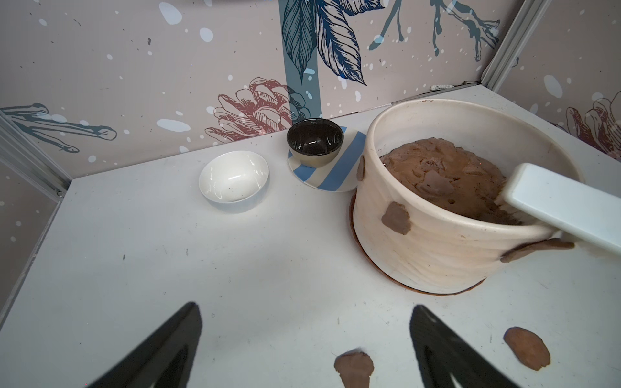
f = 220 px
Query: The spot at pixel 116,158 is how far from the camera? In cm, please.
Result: 50.7 centimetres or so.
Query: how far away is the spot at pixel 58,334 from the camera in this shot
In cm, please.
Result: Maybe 28.6 centimetres.
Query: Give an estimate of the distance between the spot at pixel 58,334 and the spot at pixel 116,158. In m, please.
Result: I'd say 0.351 metres.
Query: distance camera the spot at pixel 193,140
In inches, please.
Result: Maybe 21.3 inches.
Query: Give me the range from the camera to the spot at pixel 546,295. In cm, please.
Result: About 29.9 centimetres from the camera.
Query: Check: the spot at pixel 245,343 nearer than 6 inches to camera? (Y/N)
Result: N
